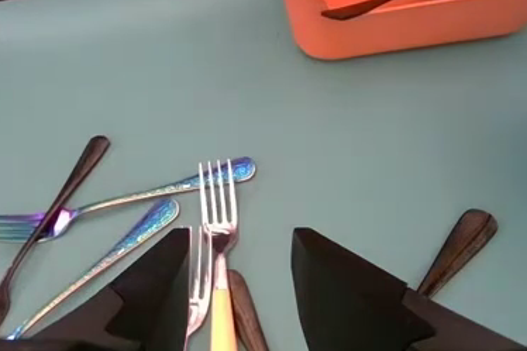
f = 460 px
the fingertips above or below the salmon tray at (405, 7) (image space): Below.
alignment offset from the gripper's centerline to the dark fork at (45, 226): 12.2 cm left, then 10.0 cm down.
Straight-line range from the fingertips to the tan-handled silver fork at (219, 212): 20.3 cm.
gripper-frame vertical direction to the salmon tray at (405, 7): Up.
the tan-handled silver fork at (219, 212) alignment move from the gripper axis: 0.4 cm right, then 8.0 cm down.
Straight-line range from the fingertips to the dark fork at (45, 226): 25.7 cm.
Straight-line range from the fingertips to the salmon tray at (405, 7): 28.0 cm.
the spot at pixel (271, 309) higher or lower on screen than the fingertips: Lower.
